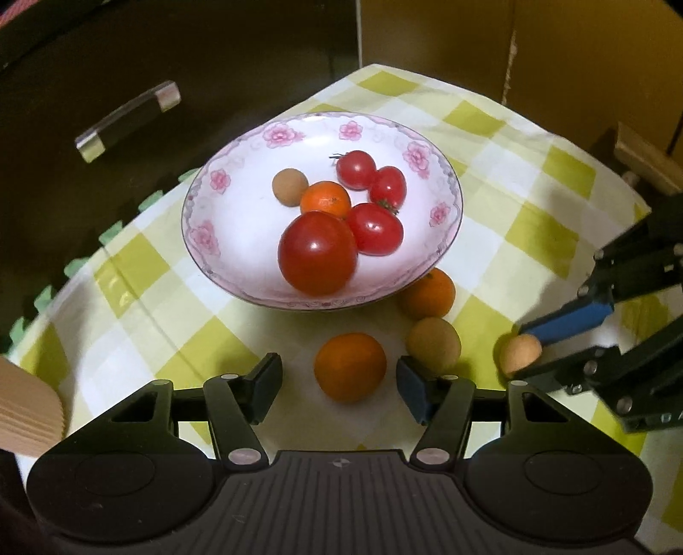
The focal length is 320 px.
If the orange @ (349, 366) and the metal handle traded places in a tray, with the metal handle moving to where the orange @ (349, 366) is, which way in the image would the metal handle move, left or right?
Options: left | right
Answer:
right
If this photo were mirrored horizontally, would the orange @ (349, 366) appear to the right or left of the metal handle?
Options: right | left
Answer:
left
